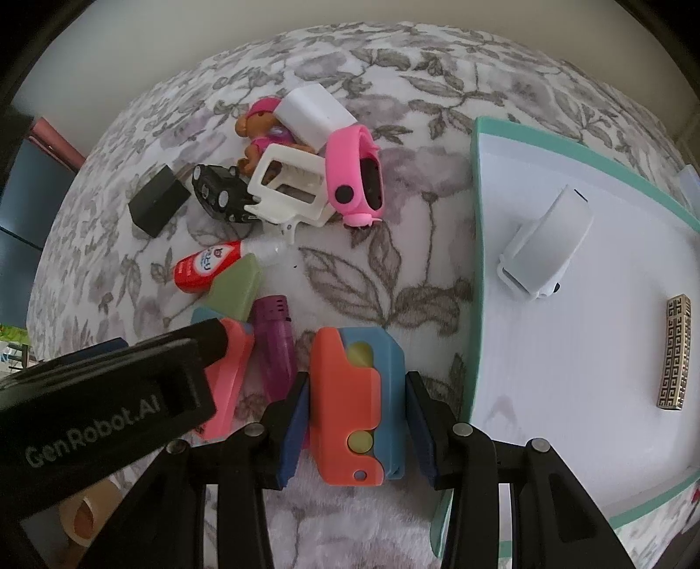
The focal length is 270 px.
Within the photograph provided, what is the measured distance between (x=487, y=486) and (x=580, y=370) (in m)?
0.103

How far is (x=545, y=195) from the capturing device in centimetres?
12.7

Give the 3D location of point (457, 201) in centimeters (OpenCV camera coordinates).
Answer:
(6.0, -6.2, 14.0)

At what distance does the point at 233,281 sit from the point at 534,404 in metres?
0.167

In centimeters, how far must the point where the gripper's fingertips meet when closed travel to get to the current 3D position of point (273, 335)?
4.8

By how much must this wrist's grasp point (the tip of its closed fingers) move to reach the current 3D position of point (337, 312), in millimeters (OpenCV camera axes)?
(-10, -34, 8)

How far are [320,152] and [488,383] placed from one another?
16.4 cm

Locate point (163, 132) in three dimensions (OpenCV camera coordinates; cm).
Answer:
(-25.8, -23.8, 23.5)

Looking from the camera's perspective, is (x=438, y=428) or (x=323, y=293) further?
(x=323, y=293)

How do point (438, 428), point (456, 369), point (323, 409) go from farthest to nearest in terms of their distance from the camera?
point (456, 369)
point (323, 409)
point (438, 428)

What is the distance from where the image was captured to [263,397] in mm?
134

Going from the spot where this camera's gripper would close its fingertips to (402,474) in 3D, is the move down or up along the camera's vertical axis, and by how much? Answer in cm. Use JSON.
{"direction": "down", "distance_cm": 3.3}

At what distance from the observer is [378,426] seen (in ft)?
0.322

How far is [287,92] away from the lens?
0.195 m

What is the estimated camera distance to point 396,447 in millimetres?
97

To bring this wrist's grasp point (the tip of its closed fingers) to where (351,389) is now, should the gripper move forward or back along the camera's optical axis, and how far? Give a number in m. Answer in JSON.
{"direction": "back", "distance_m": 0.027}

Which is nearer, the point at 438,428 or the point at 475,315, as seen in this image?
the point at 438,428

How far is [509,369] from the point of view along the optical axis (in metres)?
0.113

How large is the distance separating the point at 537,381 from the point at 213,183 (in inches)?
8.44

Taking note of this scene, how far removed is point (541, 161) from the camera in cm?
12.8

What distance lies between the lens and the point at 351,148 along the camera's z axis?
0.339 feet

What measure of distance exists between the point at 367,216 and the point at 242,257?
6.9 centimetres

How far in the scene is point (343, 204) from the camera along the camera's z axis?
0.352 ft

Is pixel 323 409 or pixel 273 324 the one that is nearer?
pixel 323 409

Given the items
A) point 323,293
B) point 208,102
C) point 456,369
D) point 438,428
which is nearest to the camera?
point 438,428

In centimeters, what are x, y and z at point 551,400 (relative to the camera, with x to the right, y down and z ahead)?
(10.1, 4.7, 10.5)

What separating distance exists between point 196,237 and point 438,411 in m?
0.189
